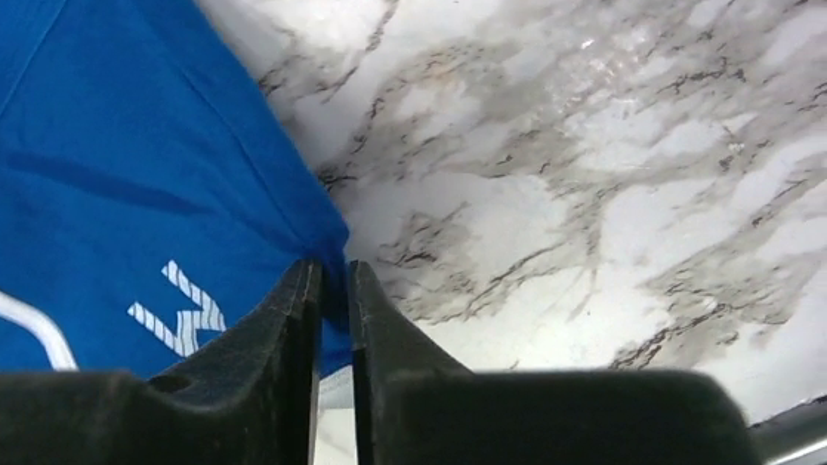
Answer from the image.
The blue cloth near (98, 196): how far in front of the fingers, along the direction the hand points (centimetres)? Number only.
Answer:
4.5
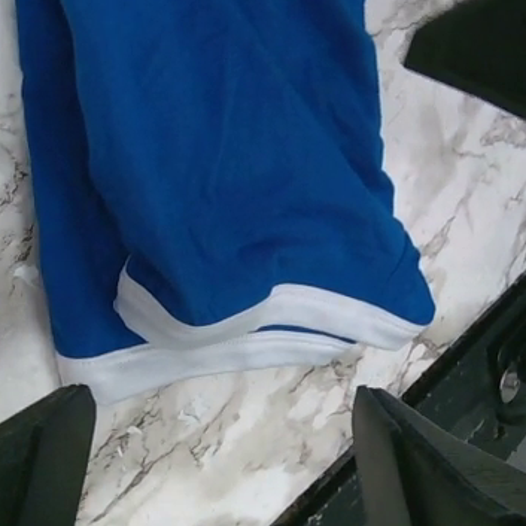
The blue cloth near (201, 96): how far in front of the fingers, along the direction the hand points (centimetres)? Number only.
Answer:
11.0
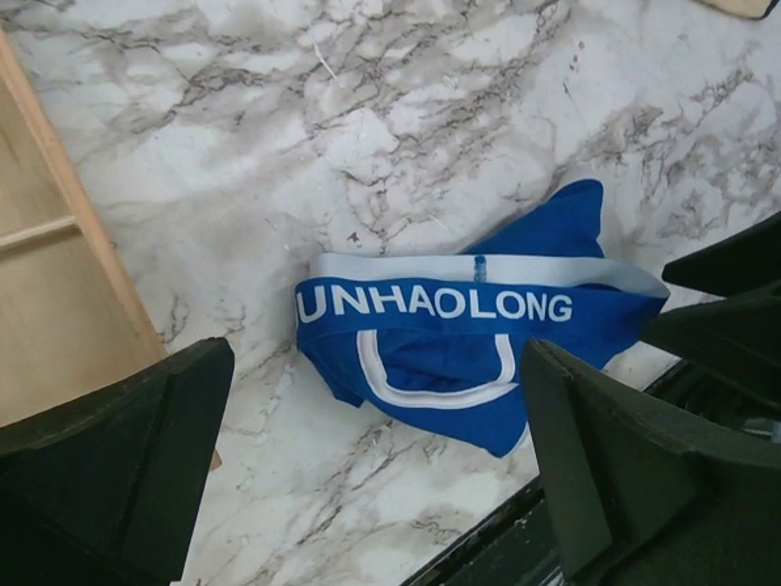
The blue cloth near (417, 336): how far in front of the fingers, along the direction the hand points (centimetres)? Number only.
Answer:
6.8
